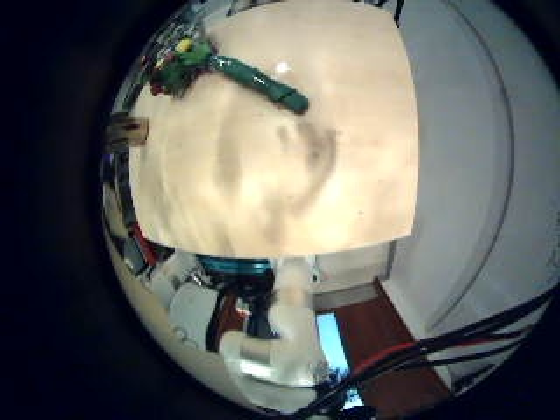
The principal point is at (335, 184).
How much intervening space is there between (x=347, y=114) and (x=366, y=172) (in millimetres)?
131

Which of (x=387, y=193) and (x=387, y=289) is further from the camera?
(x=387, y=289)

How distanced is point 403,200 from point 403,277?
1.219m

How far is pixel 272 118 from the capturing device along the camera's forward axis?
0.227 meters

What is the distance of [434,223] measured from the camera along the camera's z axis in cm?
71.2

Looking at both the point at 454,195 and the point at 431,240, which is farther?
the point at 431,240

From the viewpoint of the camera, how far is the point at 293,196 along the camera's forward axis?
0.873 feet

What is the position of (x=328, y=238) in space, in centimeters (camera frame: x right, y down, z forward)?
(-2.0, 13.0, 30.1)

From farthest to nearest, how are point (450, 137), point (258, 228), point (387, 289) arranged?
1. point (387, 289)
2. point (450, 137)
3. point (258, 228)

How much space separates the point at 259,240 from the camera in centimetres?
27.0

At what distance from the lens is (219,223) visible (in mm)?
242

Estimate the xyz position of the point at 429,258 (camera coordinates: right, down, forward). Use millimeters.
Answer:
(675, 530, 742)

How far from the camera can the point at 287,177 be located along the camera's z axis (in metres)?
0.256

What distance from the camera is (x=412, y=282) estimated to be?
2.940 feet

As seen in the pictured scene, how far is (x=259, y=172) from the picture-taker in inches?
9.56

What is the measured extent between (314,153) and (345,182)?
0.299 feet

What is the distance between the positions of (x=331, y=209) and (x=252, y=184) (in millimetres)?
177

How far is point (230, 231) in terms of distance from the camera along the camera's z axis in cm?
25.2

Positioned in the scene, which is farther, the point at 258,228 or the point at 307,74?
the point at 258,228

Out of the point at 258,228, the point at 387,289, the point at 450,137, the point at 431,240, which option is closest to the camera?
the point at 258,228

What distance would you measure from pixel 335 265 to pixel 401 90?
1.381 m

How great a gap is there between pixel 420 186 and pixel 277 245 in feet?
2.954

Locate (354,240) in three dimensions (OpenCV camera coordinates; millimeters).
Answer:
(46, 142, 317)
